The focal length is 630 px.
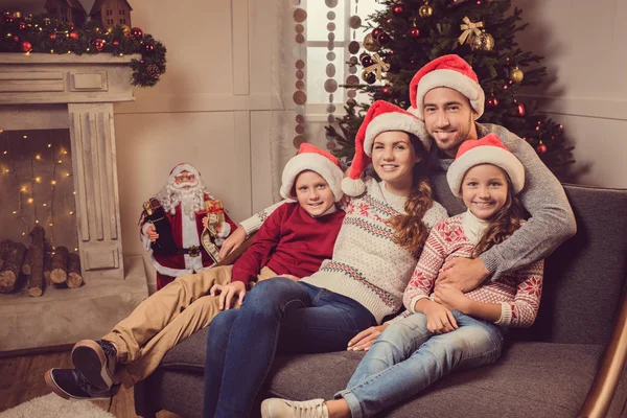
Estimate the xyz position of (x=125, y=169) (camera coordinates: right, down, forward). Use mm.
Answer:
(-1097, -229, 3695)

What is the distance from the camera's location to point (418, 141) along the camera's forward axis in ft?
7.16

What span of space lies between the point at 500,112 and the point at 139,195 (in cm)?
210

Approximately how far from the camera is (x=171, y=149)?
3.76 meters

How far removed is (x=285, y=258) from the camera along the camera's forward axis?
7.88 feet

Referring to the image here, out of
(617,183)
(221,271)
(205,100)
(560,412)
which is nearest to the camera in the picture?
(560,412)

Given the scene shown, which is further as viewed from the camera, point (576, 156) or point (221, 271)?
point (576, 156)

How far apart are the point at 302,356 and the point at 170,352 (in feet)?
1.49

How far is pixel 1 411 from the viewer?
99.2 inches

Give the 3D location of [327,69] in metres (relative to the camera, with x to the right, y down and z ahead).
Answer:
(0.08, -0.81, 3.69)

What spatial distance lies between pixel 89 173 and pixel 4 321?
32.0 inches

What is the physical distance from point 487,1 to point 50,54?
6.70 ft

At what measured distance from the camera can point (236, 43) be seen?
375 cm

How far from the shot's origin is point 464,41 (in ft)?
9.28

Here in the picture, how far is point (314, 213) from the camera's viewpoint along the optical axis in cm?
233

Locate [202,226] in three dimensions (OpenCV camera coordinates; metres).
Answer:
(-0.59, 0.09, 3.35)

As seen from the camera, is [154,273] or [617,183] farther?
[154,273]

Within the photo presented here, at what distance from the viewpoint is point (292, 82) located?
369 cm

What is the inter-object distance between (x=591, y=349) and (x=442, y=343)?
21.7 inches

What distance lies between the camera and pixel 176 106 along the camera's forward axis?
371cm

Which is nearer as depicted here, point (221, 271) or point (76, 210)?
point (221, 271)

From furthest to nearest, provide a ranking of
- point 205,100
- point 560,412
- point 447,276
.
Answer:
1. point 205,100
2. point 447,276
3. point 560,412

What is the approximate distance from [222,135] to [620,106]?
2.18m
